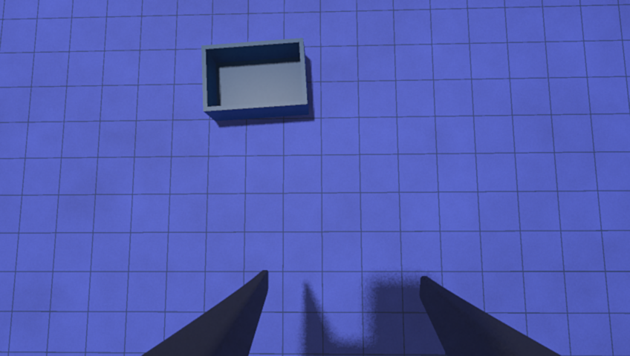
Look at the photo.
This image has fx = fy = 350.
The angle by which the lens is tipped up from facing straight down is 6°.
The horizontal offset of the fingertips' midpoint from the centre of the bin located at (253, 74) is 5 inches.
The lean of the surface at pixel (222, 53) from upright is 0°.
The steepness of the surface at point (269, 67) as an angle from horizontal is 0°.
